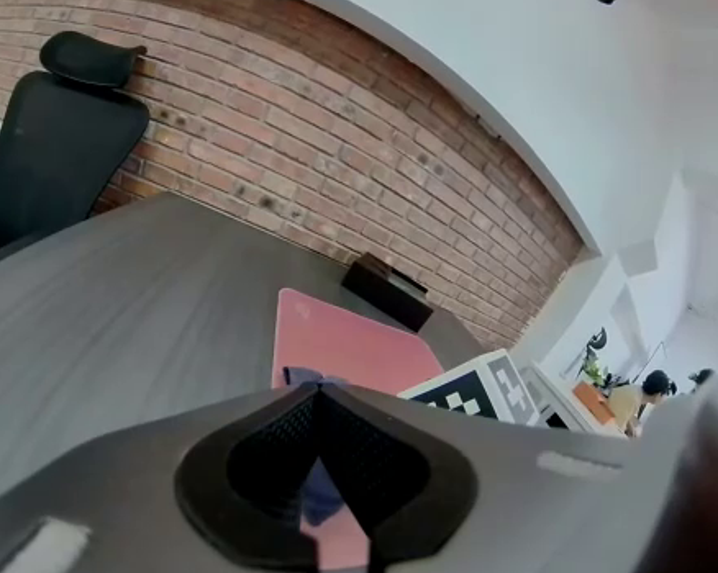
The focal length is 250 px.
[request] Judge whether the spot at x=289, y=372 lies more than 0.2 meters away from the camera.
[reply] Yes.
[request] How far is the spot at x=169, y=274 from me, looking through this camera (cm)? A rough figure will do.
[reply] About 32 centimeters from the camera.
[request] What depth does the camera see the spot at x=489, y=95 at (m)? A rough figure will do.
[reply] Somewhere near 0.57 meters.
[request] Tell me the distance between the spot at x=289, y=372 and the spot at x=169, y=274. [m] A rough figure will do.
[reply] Straight line: 0.24 meters.
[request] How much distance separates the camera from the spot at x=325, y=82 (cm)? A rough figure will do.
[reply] Around 56 centimeters.
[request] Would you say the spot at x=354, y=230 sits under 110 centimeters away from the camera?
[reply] Yes.
